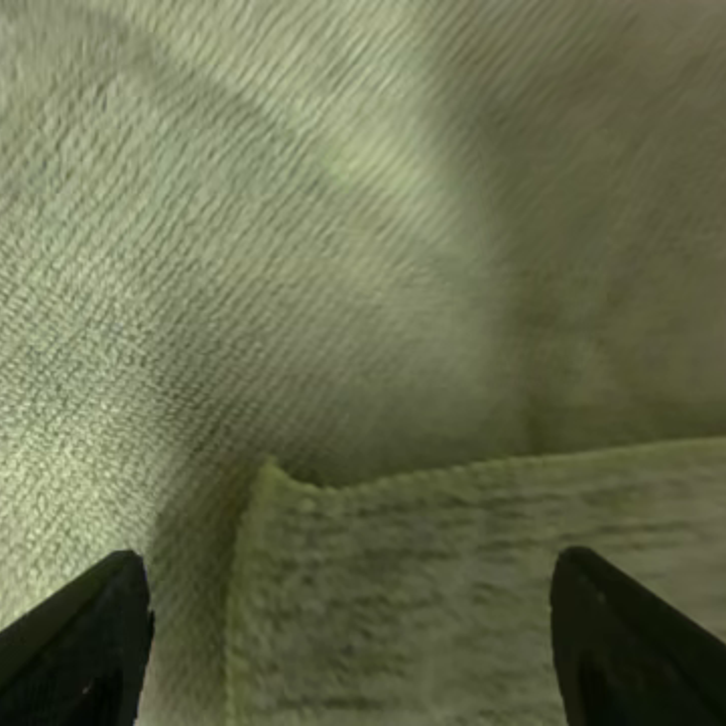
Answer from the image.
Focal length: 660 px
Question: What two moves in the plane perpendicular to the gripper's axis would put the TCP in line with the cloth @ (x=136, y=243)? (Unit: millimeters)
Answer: The in-plane displacement from the gripper axis to the cloth @ (x=136, y=243) amounts to 32 millimeters to the left and 45 millimeters up.

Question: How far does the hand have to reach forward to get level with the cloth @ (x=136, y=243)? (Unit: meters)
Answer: Projected onto the approach axis, the distance from the fingertips to the cloth @ (x=136, y=243) comes to 0.029 meters.

